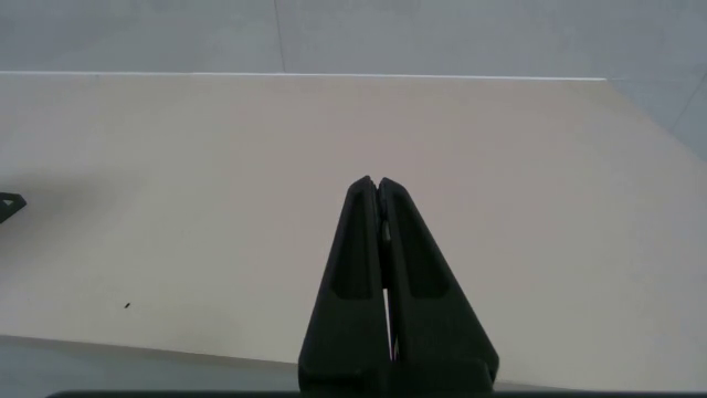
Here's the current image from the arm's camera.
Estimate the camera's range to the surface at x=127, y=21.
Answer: 0.722m.
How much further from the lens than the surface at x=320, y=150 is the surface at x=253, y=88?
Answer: 0.123m.
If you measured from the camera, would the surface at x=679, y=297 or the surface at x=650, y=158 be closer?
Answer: The surface at x=679, y=297.
